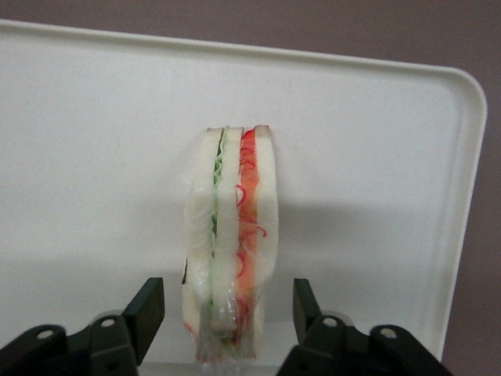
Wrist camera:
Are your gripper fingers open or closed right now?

They are open, with a wide gap between them.

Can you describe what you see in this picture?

A sandwich in clear plastic wrap sits on a white tray on a brownish surface, with two black gripper fingers reaching in from the bottom corners.

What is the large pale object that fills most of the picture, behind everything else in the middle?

It is a white tray with a raised rim and a rounded corner.

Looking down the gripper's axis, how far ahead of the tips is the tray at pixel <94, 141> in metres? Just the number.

0.068

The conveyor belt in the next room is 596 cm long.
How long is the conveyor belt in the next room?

596 cm

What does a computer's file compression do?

It encodes data in a more compact form so that it takes up less storage space.

